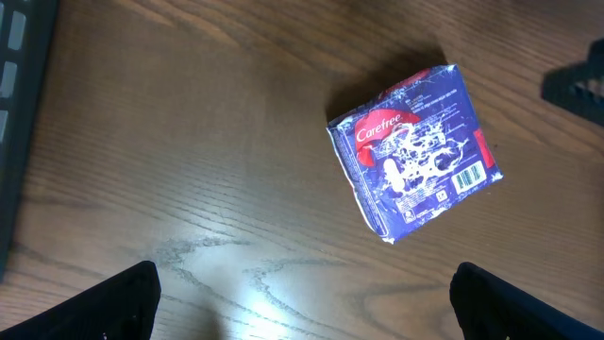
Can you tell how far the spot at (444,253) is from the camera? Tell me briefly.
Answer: The camera is 34.2 cm from the spot at (444,253).
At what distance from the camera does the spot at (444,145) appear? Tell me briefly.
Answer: Somewhere near 26.5 cm.
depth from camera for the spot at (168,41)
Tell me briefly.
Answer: Somewhere near 28.4 cm.
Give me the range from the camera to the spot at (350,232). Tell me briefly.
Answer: About 32.5 cm.
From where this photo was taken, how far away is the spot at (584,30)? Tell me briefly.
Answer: Roughly 33.4 cm from the viewpoint.
